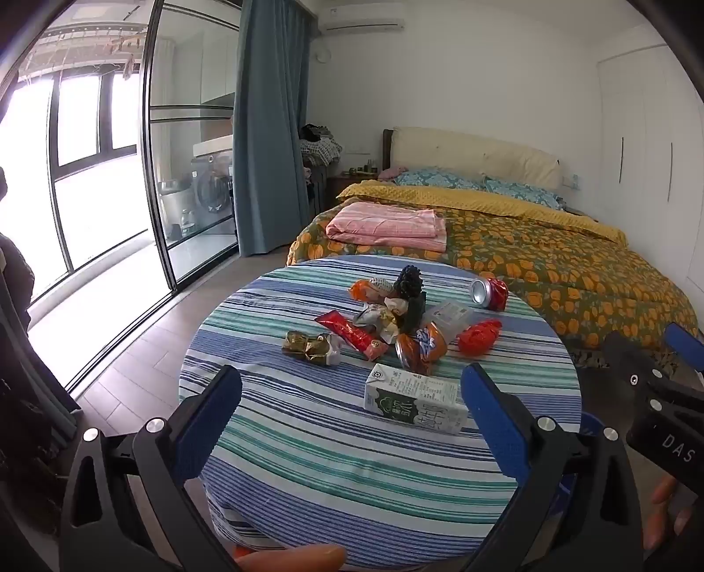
Estimate the camera's range to the blue curtain @ [268, 128]. In centimeters, please.
Around 159.4 cm.
Compare point [511, 232] with the red soda can @ [490, 293]: which one is closer to the camera?
The red soda can @ [490, 293], I think.
Which is the more faraway one, the crumpled red bag @ [479, 337] or point [336, 249]?
point [336, 249]
Quick one: depth of the gold wrapper @ [309, 348]? In centimeters, please.
About 37.2 cm.
Find the real distance, not the image one, between the crumpled red bag @ [479, 337] and point [299, 260]. In centimeters, please.
Estimated: 53.5 cm.
Figure out whether the striped cloth @ [307, 449] or point [299, 260] is nearer the camera.
The striped cloth @ [307, 449] is closest.
how far away is the crushed orange can @ [425, 346] from the camera in this shot
In centimeters, please.
That's 35.0 cm.
